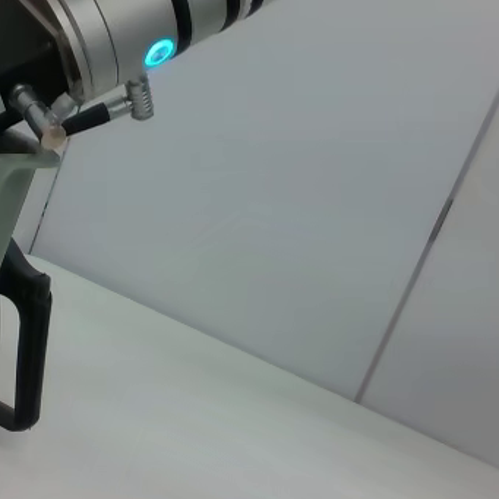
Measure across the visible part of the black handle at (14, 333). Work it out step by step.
Actual size ≈ 9.9 cm
Edges: (2, 426), (25, 258)
Apparent size = √((25 − 2)² + (426 − 258)²) = 170 px
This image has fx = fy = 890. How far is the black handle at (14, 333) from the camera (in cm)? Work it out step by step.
Distance = focal length × actual size ÷ apparent size = 890 × 9.9 ÷ 170 = 51.8 cm
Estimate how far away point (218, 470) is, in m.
0.62
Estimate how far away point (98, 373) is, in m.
0.71
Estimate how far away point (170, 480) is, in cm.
57.4
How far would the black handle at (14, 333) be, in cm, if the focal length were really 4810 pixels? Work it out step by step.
Distance = focal length × actual size ÷ apparent size = 4810 × 9.9 ÷ 170 = 280.1 cm
